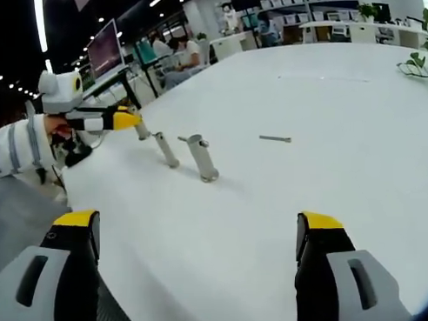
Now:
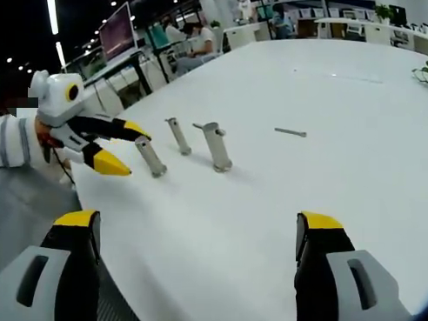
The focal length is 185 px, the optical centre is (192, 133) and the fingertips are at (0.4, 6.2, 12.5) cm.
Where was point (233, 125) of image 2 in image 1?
[218, 136]
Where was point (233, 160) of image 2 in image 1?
[219, 170]
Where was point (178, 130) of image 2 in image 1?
[165, 143]
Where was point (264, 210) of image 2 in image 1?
[252, 216]
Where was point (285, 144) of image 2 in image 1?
[271, 151]
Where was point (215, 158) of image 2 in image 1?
[201, 169]
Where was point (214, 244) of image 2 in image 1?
[205, 251]
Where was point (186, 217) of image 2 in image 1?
[176, 227]
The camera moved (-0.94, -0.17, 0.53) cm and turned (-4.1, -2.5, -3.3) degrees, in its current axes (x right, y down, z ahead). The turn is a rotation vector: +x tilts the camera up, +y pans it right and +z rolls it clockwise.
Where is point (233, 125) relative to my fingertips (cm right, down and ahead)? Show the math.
Same point in image 1: (218, 136)
Lens distortion: small
Corrected for the turn = (218, 136) rotated by (4.1, 2.5, 3.3) degrees = (226, 124)
Parallax in x = 226 - 233 = -7 px, too small to triangulate
Depth ≈ 32.0 cm
Right of the camera = (x - centre x) · depth / focal length = (233 - 192) · 32.0 / 185 = 7.1 cm
Down from the camera = (y - centre y) · depth / focal length = (125 - 133) · 32.0 / 185 = -1.4 cm
From the fingertips = (right, down, depth) - fingertips = (7.1, -1.4, 32.0) - (0.4, 6.2, 12.5) = (6.7, -7.6, 19.5) cm
Between the fingers? no
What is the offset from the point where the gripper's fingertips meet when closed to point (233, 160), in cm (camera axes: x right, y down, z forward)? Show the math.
Same point in image 1: (219, 170)
Lens distortion: small
Corrected for the turn = (219, 170) rotated by (4.1, 2.5, 3.3) degrees = (225, 158)
Parallax in x = 225 - 233 = -8 px, too small to triangulate
Depth ≈ 24.8 cm
Right of the camera = (x - centre x) · depth / focal length = (233 - 192) · 24.8 / 185 = 5.5 cm
Down from the camera = (y - centre y) · depth / focal length = (160 - 133) · 24.8 / 185 = 3.6 cm
From the fingertips = (right, down, depth) - fingertips = (5.5, 3.6, 24.8) - (0.4, 6.2, 12.5) = (5.1, -2.6, 12.3) cm
Between the fingers? no
